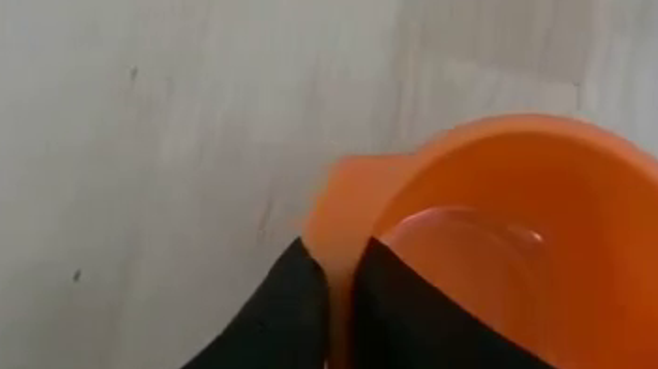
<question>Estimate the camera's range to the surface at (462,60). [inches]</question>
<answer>about 5.7 inches</answer>
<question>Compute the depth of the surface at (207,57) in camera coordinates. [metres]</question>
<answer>about 0.137 metres</answer>
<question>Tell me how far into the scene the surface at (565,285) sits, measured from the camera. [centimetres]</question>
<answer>about 13.5 centimetres</answer>
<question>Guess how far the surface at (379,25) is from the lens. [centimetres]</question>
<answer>about 14.3 centimetres</answer>
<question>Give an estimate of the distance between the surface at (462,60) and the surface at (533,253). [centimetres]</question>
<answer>about 4.7 centimetres</answer>
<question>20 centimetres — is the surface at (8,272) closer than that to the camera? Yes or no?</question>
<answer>yes</answer>
